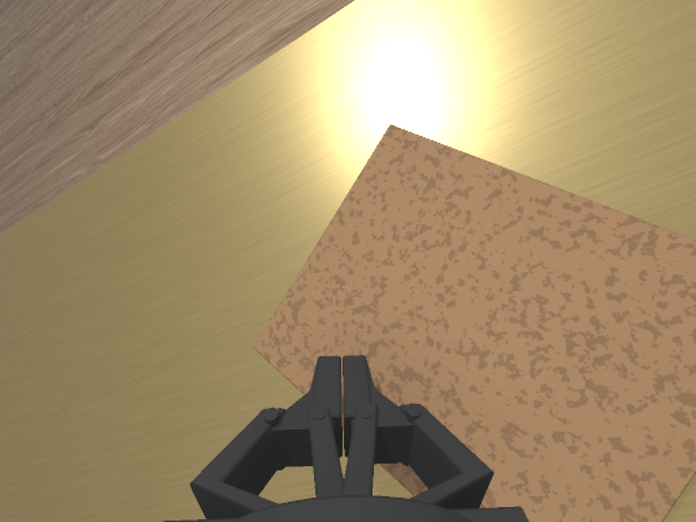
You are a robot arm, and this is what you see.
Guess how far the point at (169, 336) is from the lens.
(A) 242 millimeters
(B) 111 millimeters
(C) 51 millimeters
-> (A) 242 millimeters
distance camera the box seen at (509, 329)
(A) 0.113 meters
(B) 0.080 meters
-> (A) 0.113 meters
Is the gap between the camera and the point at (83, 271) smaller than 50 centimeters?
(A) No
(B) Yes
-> (B) Yes
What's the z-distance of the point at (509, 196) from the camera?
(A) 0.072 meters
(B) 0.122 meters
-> (B) 0.122 meters
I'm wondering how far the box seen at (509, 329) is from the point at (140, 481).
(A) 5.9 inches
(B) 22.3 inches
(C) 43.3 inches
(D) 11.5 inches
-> (D) 11.5 inches
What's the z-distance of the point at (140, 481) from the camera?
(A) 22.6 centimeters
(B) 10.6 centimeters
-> (A) 22.6 centimeters
